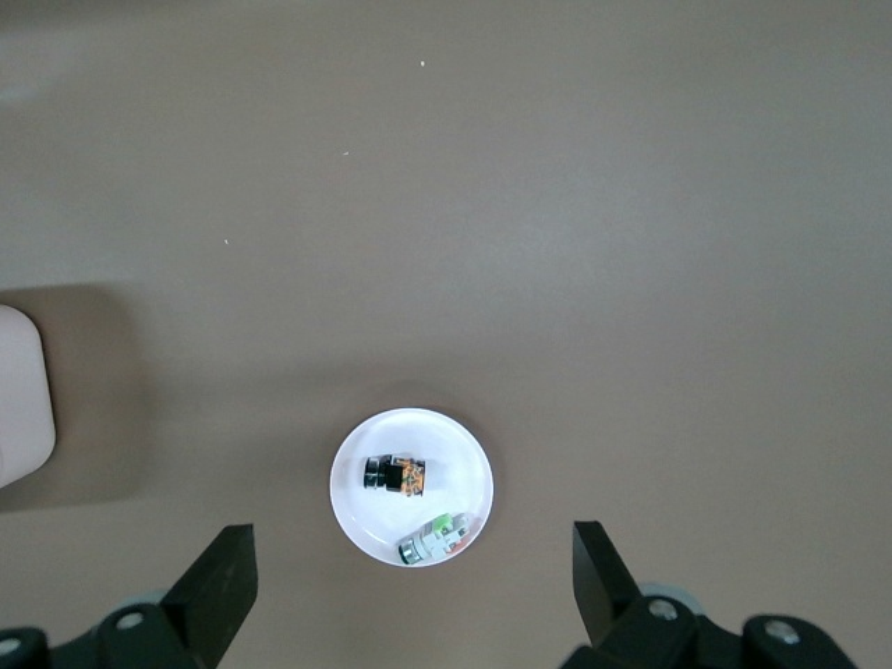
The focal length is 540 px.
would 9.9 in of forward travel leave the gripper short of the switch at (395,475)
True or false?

true

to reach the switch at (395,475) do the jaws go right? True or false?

false

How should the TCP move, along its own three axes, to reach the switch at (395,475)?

1.7 in to the left, 5.6 in down, 16.3 in forward

